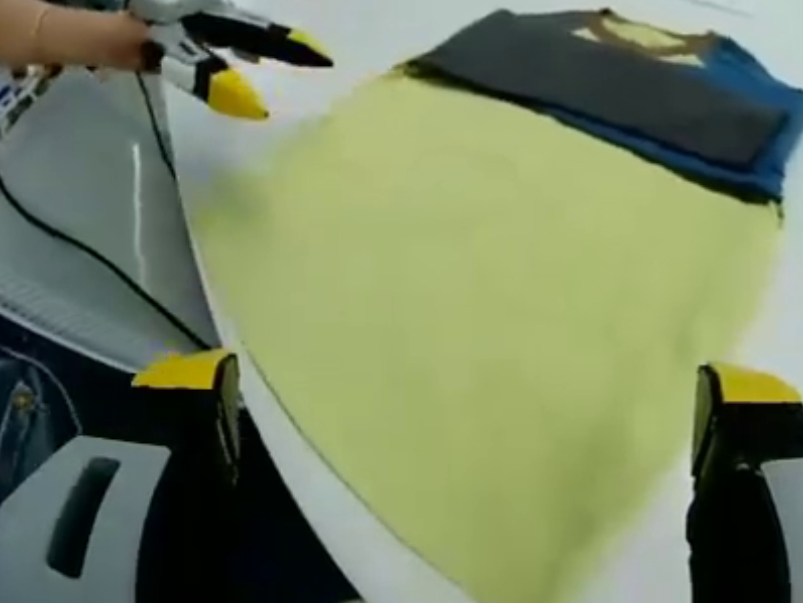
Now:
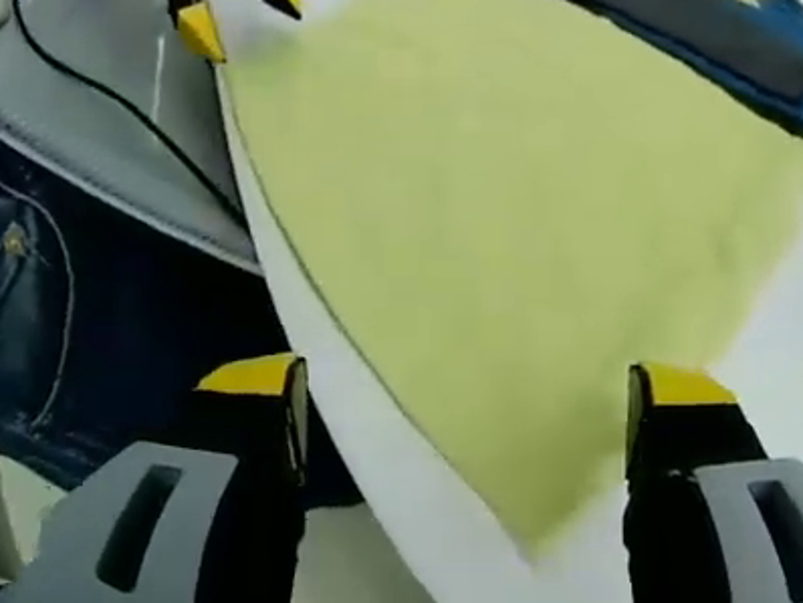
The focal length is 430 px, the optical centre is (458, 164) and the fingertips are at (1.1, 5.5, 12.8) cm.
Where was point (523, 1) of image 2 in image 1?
[465, 108]
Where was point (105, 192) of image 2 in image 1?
[96, 354]
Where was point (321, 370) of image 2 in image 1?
[311, 498]
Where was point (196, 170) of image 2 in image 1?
[176, 321]
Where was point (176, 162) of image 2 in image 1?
[158, 317]
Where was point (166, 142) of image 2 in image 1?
[147, 299]
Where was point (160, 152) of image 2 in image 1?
[143, 309]
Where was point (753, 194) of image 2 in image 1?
[707, 280]
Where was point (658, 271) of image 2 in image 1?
[617, 375]
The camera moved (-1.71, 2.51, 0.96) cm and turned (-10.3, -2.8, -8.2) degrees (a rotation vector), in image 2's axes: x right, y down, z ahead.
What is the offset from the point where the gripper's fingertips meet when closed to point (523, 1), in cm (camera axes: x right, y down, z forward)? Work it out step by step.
Same point in image 1: (465, 108)
Lens distortion: too large to triangulate
Depth by eye ≈ 28.7 cm
Right of the camera ≈ 4.6 cm
Down from the camera ≈ -11.7 cm
Offset = (right, down, depth) - fingertips = (4.6, -11.7, 28.7) - (1.1, 5.5, 12.8) = (3.5, -17.2, 15.9) cm
Between the fingers? no
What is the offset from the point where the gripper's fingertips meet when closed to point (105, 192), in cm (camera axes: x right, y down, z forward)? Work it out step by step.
Same point in image 1: (96, 354)
Lens distortion: too large to triangulate
Depth by eye ≈ 15.1 cm
Right of the camera ≈ -16.6 cm
Down from the camera ≈ 1.3 cm
Offset = (right, down, depth) - fingertips = (-16.6, 1.3, 15.1) - (1.1, 5.5, 12.8) = (-17.7, -4.2, 2.3) cm
Between the fingers? no
